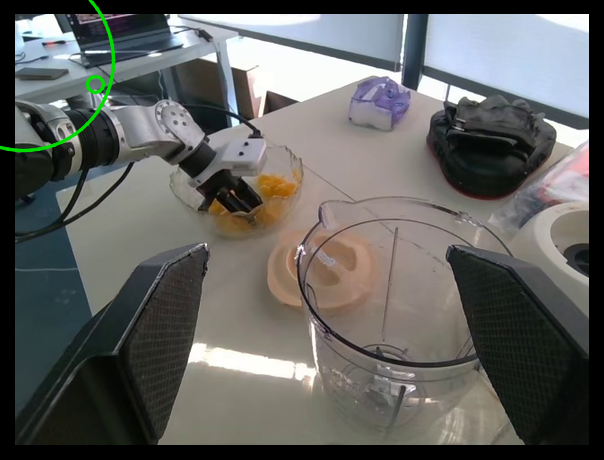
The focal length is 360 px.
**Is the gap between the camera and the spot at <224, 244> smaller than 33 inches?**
Yep

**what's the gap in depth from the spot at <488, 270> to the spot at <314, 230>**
Around 5.8 inches

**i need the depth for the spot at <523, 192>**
Around 18.0 inches

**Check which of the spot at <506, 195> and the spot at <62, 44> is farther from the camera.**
The spot at <62, 44>

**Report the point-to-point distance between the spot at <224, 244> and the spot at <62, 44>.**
Around 53.8 inches

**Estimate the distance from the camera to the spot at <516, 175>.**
Around 20.2 inches

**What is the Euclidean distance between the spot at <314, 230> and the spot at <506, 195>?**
Around 17.2 inches

